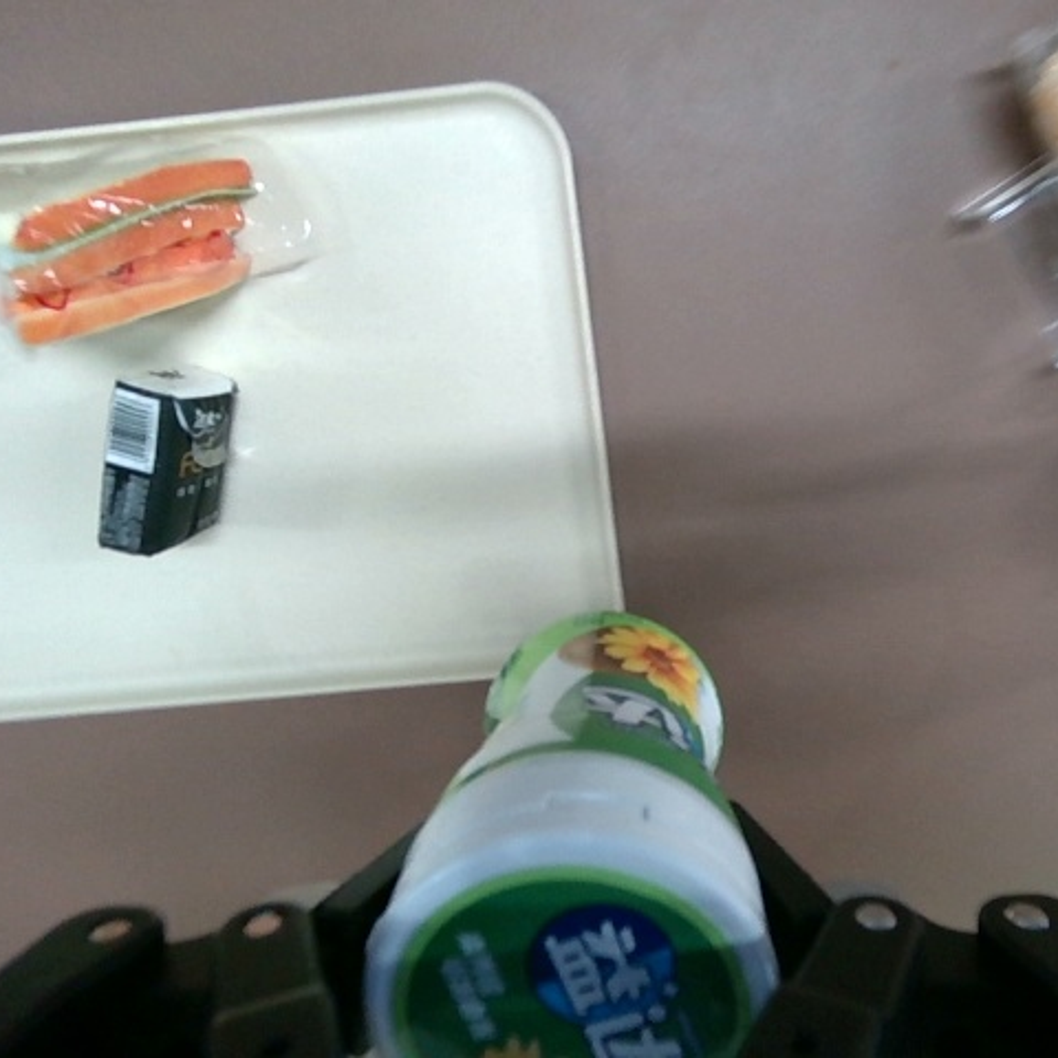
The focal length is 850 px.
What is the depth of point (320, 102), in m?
0.351
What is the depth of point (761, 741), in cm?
44.2
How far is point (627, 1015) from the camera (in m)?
0.103
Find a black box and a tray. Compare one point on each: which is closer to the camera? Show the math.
Black box: pixel (170, 417), depth ≈ 33.8 cm
Tray: pixel (419, 516), depth ≈ 40.4 cm
Comparison: 33.8 < 40.4
Closer: black box
